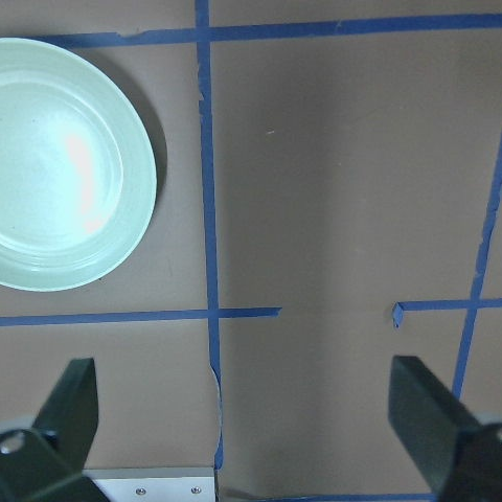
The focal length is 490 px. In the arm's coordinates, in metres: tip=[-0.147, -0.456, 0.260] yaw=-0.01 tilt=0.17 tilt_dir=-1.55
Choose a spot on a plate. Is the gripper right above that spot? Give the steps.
Plate: at (27, 161)
Where the gripper would land: (224, 179)
Offset right in the picture ≈ -0.157 m
Offset up in the picture ≈ 0.019 m
Picture right, in the arm's axes = (cos(yaw), sin(yaw)) = (cos(-0.01), sin(-0.01)) = (1.000, -0.010)
Picture up, in the arm's axes = (-sin(yaw), cos(yaw)) = (0.010, 1.000)
Move = offset right × picture right + offset up × picture up = -0.157 × (1.000, -0.010) + 0.019 × (0.010, 1.000) = (-0.157, 0.021) m
Target = tip + move = (-0.147, -0.456) + (-0.157, 0.021) = (-0.304, -0.435) m
Distance to move = √((-0.157)² + 0.021²) = 0.158 m
Lined up (within 0.02 m)? 0.158 ≥ 0.02, so no
